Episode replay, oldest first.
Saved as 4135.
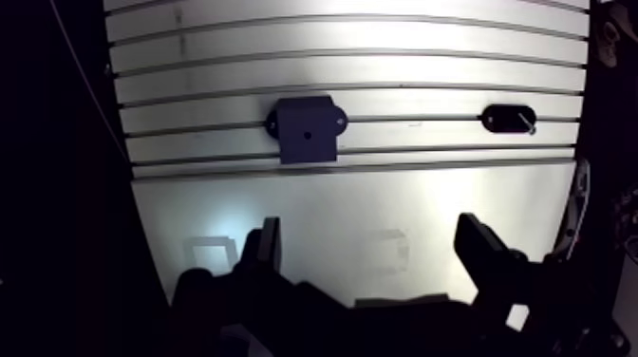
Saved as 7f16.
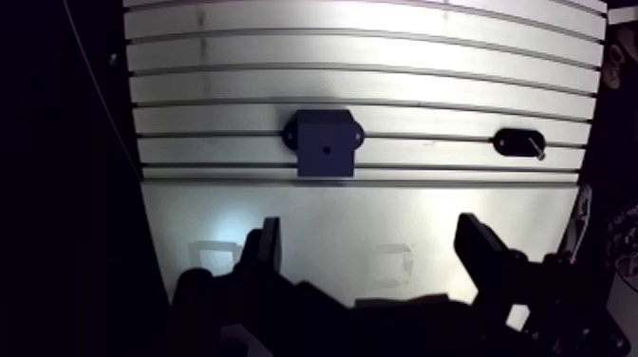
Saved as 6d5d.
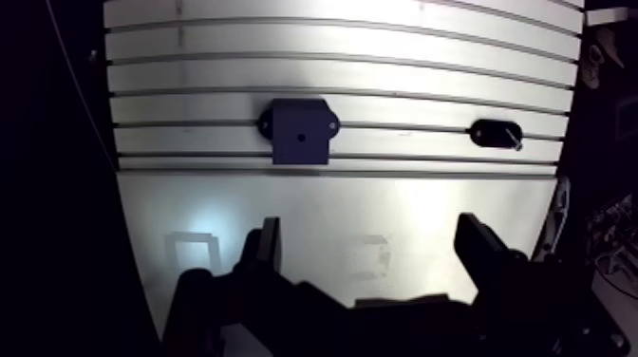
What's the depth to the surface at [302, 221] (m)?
0.589 m
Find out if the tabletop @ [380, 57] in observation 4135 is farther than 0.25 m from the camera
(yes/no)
yes
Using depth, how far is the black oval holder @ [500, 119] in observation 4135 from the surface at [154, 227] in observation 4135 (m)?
0.597 m
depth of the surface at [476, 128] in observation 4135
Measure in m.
0.531 m
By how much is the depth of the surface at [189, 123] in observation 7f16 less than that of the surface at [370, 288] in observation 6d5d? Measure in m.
0.134 m
